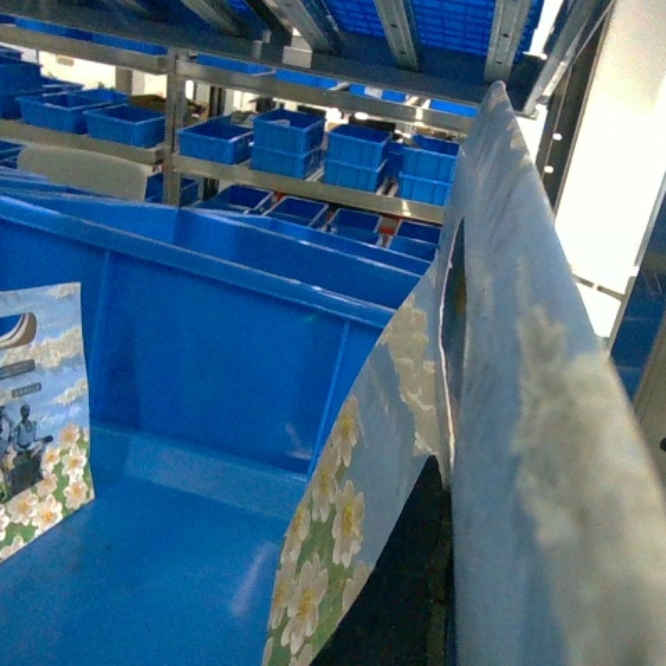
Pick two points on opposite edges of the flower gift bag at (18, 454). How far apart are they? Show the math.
Actual span ≈ 15.1 cm
Edge pixels: (18, 292), (18, 550)
Span in the image = 550 - 292 = 258 px
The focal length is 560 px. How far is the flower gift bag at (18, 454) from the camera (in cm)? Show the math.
Distance from the camera = focal length * actual span / span in the image = 560 * 15.1 / 258 = 32.8 cm
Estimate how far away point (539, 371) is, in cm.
7.0
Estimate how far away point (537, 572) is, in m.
0.064
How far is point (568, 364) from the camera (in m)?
0.067
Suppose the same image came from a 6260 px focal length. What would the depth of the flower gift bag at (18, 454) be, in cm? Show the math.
Distance from the camera = focal length * actual span / span in the image = 6260 * 15.1 / 258 = 366.4 cm
